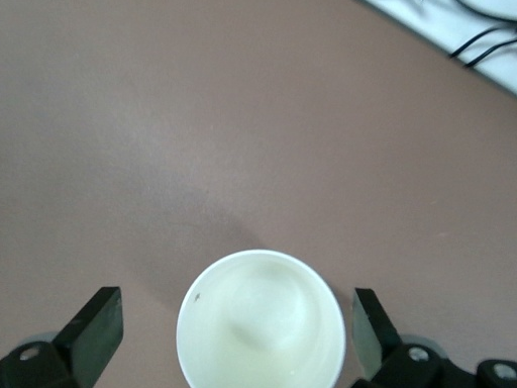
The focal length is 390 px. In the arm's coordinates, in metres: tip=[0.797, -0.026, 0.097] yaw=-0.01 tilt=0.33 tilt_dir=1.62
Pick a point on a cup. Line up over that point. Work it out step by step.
Cup: at (261, 329)
Going straight down, the gripper lands at: (250, 290)
Offset right in the image ≈ 0.006 m
Offset up in the image ≈ -0.025 m
Image right, in the arm's axes = (cos(yaw), sin(yaw)) = (cos(-0.01), sin(-0.01)) = (1.000, -0.010)
Image up, in the arm's axes = (-sin(yaw), cos(yaw)) = (0.010, 1.000)
Move = offset right × image right + offset up × image up = 0.006 × (1.000, -0.010) + (-0.025) × (0.010, 1.000) = (0.006, -0.025) m
Target = tip + move = (0.797, -0.026) + (0.006, -0.025) = (0.803, -0.051) m
Distance to move = √(0.006² + (-0.025)²) = 0.026 m
Lined up before moving (within 0.02 m)? 0.026 ≥ 0.02, so no
